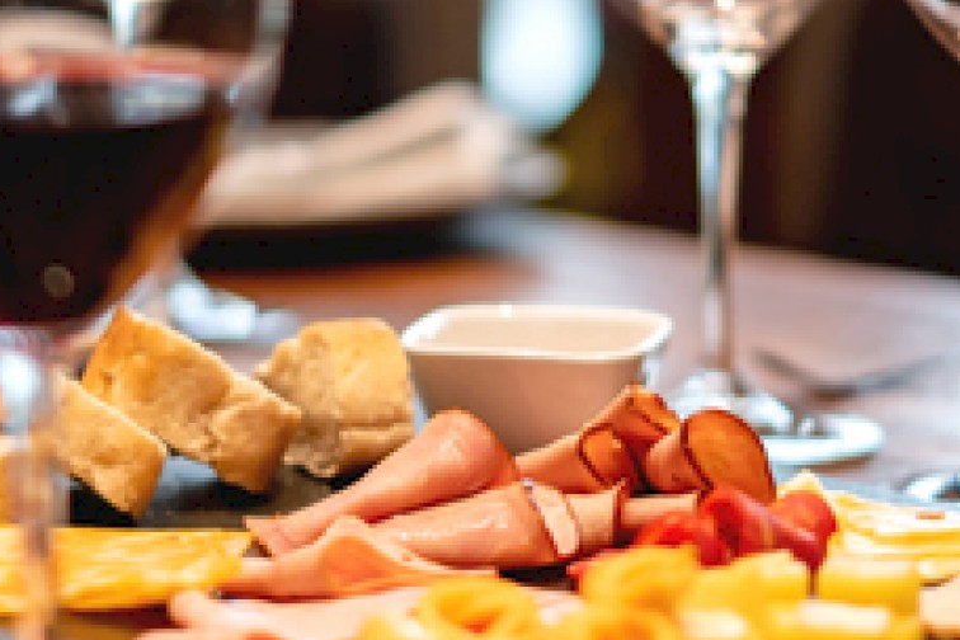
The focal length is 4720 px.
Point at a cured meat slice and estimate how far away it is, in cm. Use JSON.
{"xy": [400, 483], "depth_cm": 99.1}
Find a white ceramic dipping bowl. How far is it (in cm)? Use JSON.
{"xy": [531, 362], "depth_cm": 110.2}
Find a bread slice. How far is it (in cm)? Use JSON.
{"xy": [191, 399], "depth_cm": 105.7}
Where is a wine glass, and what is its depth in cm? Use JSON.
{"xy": [47, 208], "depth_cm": 84.3}
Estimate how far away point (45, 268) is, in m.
0.85
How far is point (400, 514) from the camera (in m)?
0.99
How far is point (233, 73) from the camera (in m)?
0.84
